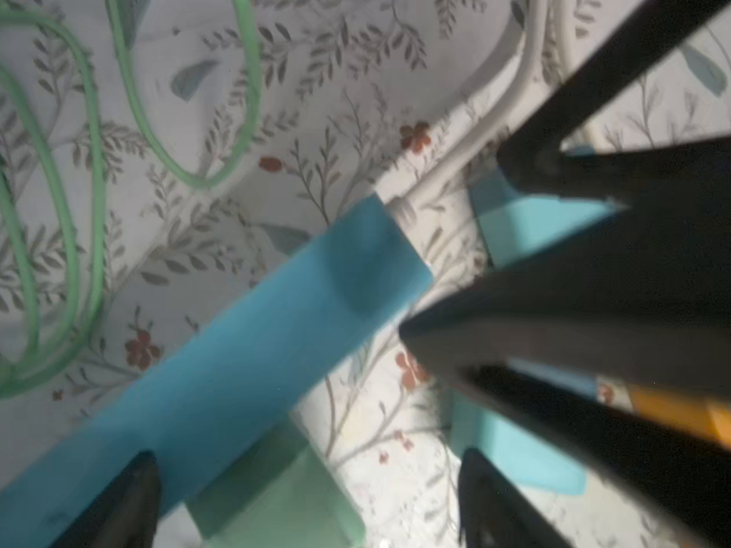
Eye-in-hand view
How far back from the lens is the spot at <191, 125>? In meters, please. 0.148 m.
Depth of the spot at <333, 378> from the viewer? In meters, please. 0.155 m.
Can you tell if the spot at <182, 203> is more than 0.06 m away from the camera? Yep.
